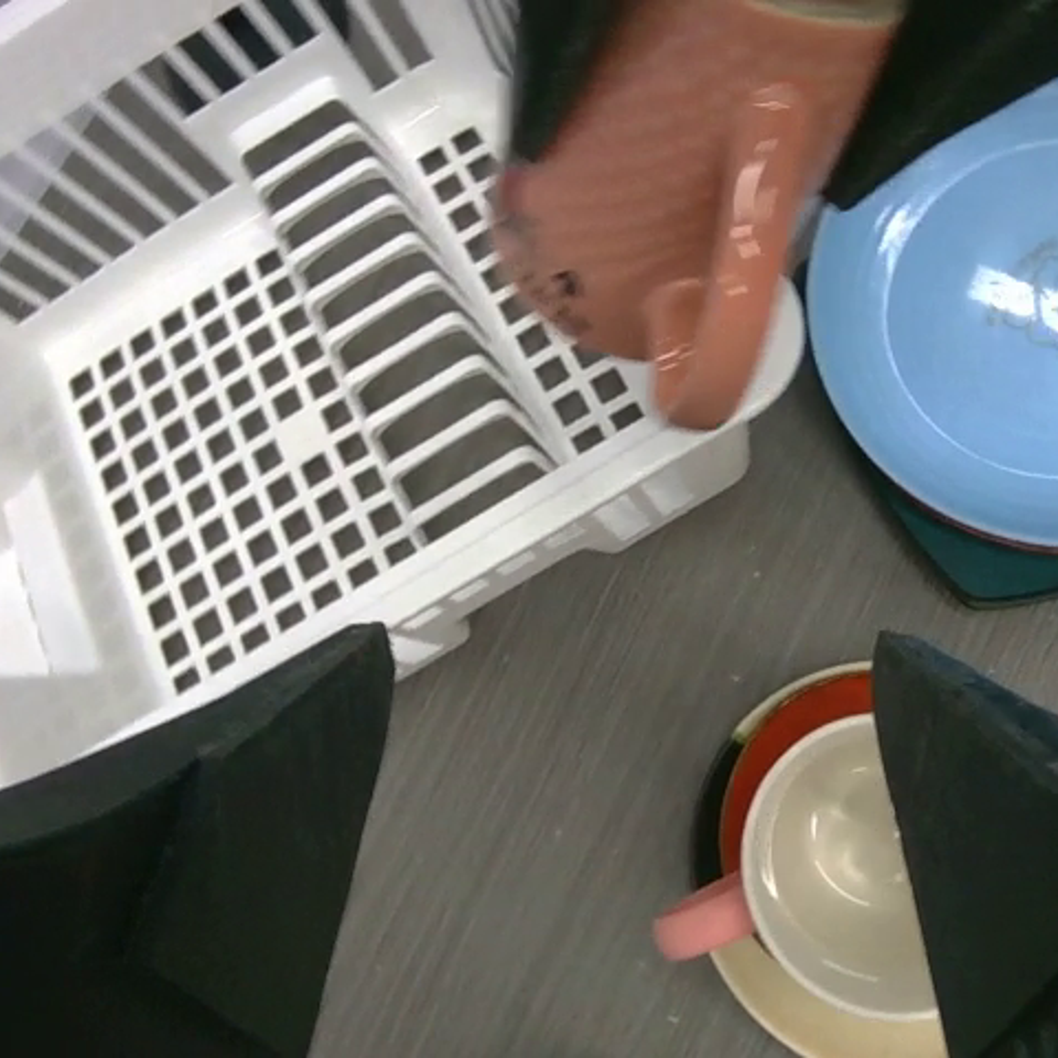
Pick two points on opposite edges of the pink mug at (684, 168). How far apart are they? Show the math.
Actual span ≈ 4.5 cm
Edge pixels: (566, 120), (796, 215)
Span in pixels = √((796 − 566)² + (215 − 120)²) = 249 px
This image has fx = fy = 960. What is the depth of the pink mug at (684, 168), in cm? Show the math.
Distance from the camera = focal length × actual span / span in pixels = 960 × 4.5 / 249 = 17.3 cm
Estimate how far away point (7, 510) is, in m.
0.453
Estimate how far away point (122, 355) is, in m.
0.502
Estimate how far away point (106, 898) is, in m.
0.071
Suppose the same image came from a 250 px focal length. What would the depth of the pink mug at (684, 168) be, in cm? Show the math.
Distance from the camera = focal length × actual span / span in pixels = 250 × 4.5 / 249 = 4.5 cm
